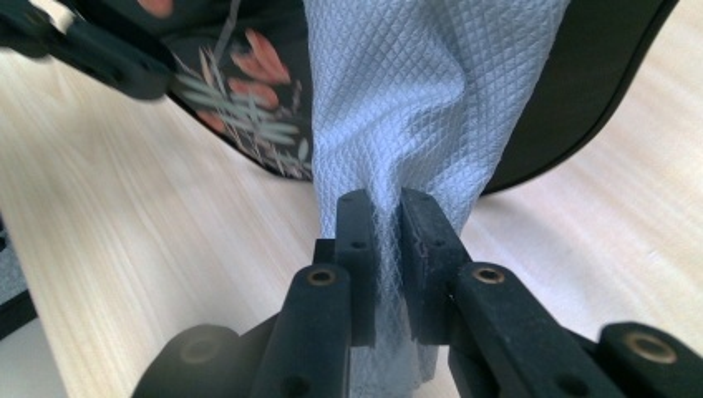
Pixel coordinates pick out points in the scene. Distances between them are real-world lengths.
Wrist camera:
- pixel column 513, row 115 → pixel column 189, row 87 length: 13 centimetres
- depth at pixel column 35, row 45: 13 centimetres
- depth at pixel column 672, row 287: 17 centimetres
- camera-to-pixel column 513, row 115 distance: 10 centimetres
- farthest of pixel column 561, row 47 and pixel column 189, row 87: pixel column 189, row 87
- camera-to-pixel column 403, row 357 distance: 10 centimetres
- pixel column 393, row 262 distance to camera: 9 centimetres
